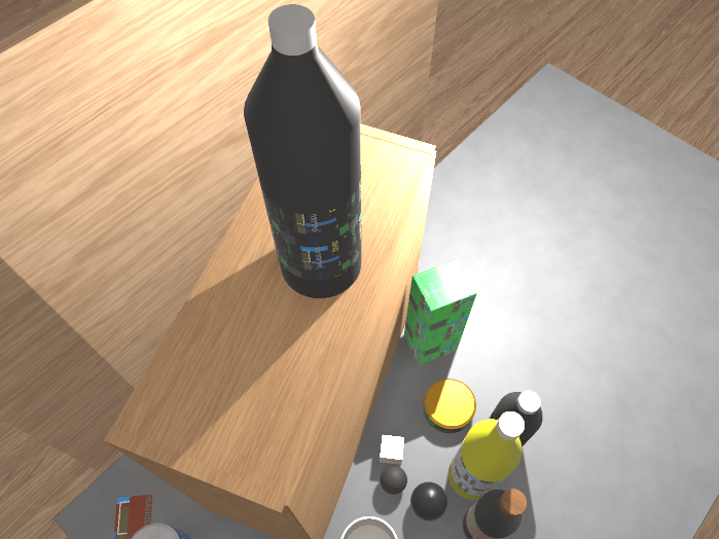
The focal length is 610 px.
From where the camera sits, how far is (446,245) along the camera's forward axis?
3.880ft

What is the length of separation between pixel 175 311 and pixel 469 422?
0.827m

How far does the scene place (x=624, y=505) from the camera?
0.945 meters

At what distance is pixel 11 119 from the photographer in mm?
876

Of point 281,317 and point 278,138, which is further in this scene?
point 281,317

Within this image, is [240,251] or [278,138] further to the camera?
[240,251]

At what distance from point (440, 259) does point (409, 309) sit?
21.3cm

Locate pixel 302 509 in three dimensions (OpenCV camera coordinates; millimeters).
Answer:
(-59, 249, 634)

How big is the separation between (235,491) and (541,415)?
48.9 centimetres

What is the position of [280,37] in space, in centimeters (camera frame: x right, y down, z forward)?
(-5.0, -14.8, 39.4)

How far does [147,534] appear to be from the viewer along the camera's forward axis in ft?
2.724

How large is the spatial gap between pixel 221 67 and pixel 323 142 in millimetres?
767

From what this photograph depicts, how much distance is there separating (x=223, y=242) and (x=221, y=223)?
30.18 inches

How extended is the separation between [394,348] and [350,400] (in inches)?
13.24

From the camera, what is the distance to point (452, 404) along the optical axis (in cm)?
99.1

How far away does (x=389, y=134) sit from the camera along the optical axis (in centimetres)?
75.8

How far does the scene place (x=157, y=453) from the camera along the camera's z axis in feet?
1.867

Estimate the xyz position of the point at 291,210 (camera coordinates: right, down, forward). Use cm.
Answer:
(-5.6, -4.9, 51.1)

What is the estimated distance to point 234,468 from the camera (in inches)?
22.12

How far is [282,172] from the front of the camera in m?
0.469
